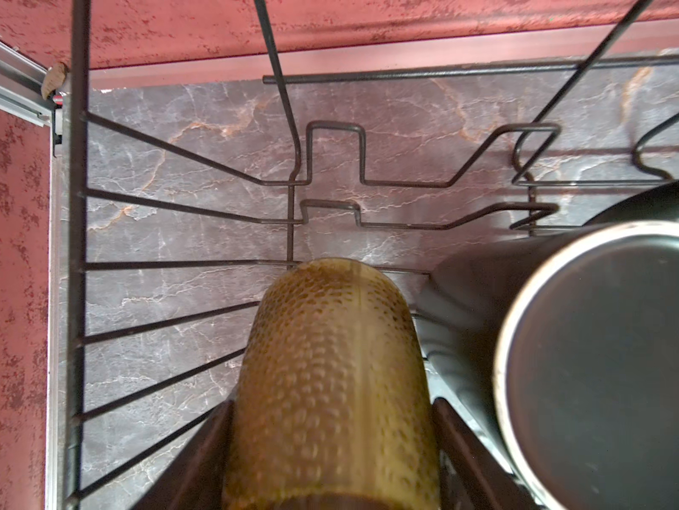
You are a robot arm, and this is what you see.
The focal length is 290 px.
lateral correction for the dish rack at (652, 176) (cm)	right 21
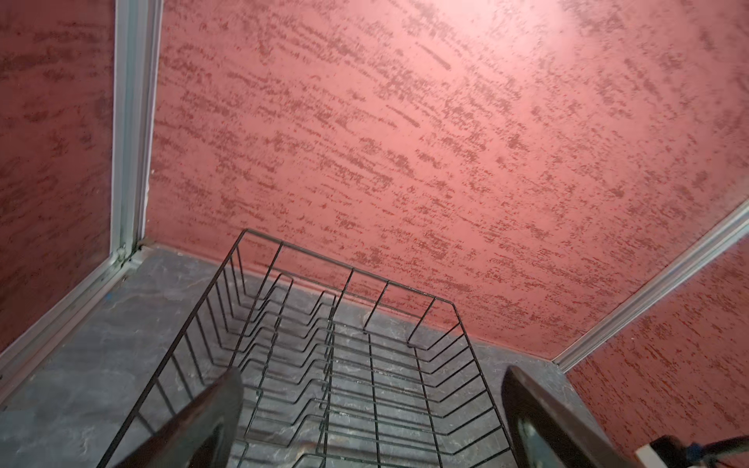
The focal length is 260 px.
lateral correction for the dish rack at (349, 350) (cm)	left 4
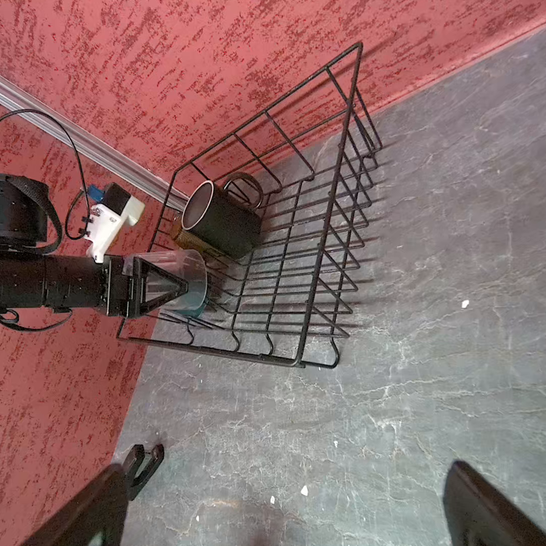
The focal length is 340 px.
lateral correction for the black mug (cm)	left 9
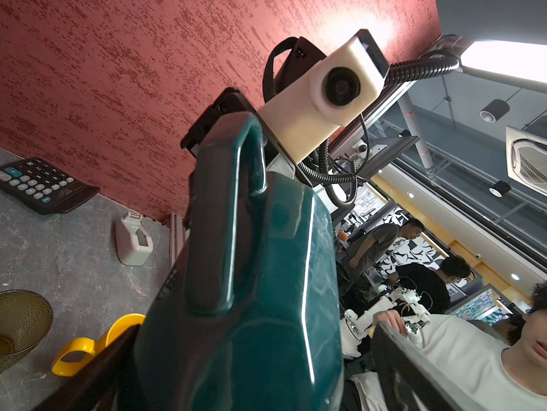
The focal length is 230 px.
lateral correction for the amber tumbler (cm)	left 32
